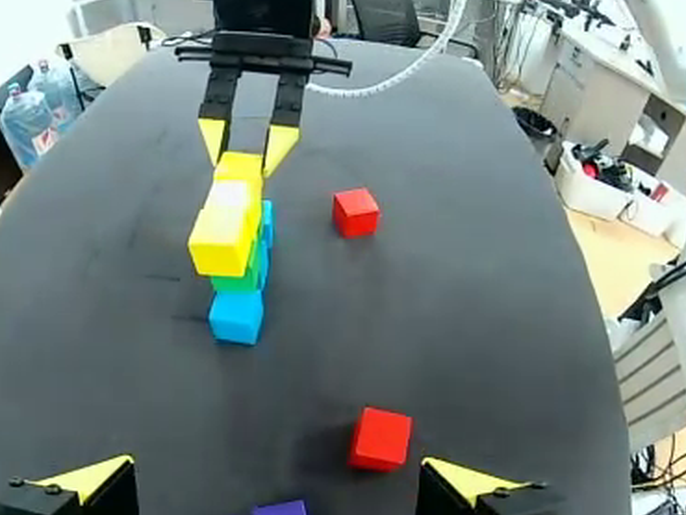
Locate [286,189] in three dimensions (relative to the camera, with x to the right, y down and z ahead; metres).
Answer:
(-0.055, -0.069, 0.387)

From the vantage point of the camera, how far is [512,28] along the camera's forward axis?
2.108m

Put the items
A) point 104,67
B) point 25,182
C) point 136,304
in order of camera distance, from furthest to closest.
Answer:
point 104,67
point 25,182
point 136,304

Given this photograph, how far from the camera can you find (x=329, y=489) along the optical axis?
211 mm

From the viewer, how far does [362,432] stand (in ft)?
0.691

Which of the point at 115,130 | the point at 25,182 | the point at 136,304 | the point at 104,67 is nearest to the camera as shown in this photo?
the point at 136,304

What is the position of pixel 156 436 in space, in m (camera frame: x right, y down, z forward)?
(-0.122, 0.117, 0.217)

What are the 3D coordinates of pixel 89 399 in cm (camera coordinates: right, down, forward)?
(-18.1, 9.8, 22.5)

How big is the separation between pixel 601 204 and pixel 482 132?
63.72 inches

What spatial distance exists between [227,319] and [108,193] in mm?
241

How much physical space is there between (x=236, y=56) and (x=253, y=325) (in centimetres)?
20.5

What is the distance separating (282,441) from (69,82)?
7.144 feet

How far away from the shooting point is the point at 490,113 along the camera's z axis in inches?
22.43

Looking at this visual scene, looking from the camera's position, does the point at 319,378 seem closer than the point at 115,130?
Yes

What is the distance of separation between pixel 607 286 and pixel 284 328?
1.684 metres

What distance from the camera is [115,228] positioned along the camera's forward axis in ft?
1.098

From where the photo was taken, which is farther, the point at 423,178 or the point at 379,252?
the point at 423,178

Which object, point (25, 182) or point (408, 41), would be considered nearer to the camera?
point (25, 182)

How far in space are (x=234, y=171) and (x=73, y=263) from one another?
0.191 metres

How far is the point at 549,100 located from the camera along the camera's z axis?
1869 millimetres

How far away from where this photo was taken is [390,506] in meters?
0.208

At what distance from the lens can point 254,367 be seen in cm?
26.0

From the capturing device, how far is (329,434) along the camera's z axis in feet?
0.772
